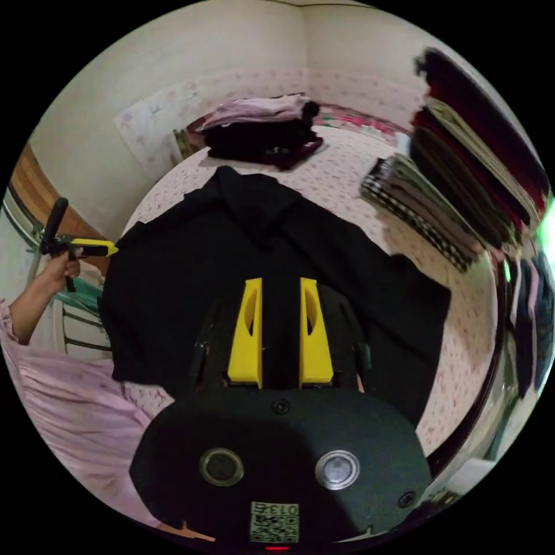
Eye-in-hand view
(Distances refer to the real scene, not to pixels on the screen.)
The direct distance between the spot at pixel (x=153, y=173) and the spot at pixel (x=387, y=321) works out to 2.707 m.
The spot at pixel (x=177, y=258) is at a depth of 0.376 m.
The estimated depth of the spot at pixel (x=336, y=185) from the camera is 0.463 m.
